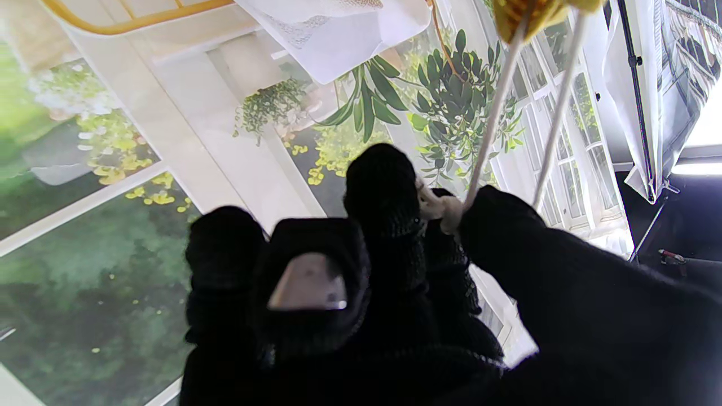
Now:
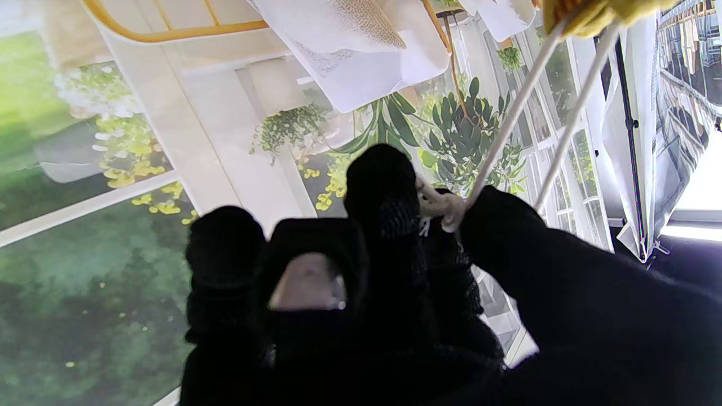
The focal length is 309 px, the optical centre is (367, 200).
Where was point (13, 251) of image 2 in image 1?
[22, 254]
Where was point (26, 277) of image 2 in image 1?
[40, 276]
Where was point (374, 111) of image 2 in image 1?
[356, 79]
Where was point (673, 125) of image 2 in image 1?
[681, 58]
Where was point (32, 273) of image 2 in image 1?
[45, 272]
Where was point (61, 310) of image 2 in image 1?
[77, 303]
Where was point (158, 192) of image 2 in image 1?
[149, 183]
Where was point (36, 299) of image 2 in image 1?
[53, 295]
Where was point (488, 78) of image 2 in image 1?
[474, 29]
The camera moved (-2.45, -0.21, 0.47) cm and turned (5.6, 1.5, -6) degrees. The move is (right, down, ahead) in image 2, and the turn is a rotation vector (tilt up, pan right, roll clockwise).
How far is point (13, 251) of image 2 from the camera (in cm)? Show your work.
Same point in image 1: (22, 254)
Lens distortion: too large to triangulate
Estimated depth ≈ 27.1 cm
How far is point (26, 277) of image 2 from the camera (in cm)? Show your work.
Same point in image 1: (40, 276)
Lens distortion: too large to triangulate
Estimated depth ≈ 27.4 cm
